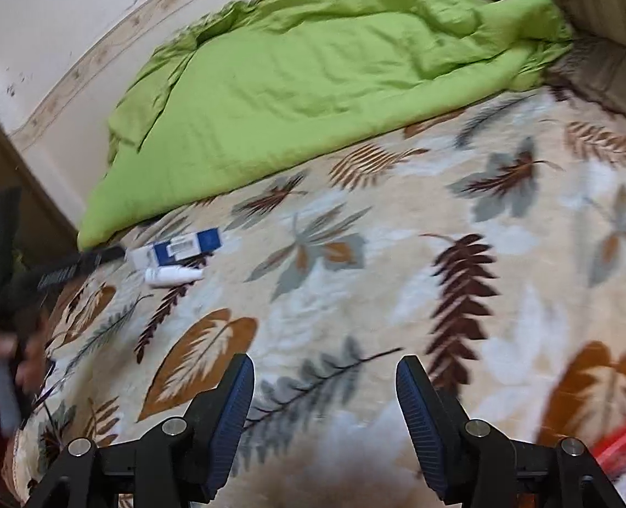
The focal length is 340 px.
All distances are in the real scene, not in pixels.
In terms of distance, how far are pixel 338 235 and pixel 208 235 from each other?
0.211 metres

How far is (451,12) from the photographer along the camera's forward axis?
51.4 centimetres

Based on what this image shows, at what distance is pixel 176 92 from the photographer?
0.695 meters

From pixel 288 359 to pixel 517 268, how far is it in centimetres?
21.6

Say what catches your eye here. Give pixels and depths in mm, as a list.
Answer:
- green duvet (319, 77): 634 mm
- leaf-patterned blanket (385, 291): 302 mm
- small white bottle (174, 275): 465 mm

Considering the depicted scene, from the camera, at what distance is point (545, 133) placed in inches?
14.12

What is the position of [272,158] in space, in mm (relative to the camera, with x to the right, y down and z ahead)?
(-78, -183, 622)

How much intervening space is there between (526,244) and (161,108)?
78.6cm

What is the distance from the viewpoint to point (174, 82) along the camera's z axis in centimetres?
70.1

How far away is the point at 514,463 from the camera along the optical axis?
0.056 m

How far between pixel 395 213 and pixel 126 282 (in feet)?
1.626

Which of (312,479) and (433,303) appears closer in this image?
(312,479)

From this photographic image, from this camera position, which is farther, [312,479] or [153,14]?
[153,14]

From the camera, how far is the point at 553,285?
8.64 inches

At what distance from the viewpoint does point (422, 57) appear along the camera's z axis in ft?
1.914

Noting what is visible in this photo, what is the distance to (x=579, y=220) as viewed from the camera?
251 mm

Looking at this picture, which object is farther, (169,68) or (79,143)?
(79,143)

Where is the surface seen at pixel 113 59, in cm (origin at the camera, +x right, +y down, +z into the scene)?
(-66.7, -66.1, 84.4)
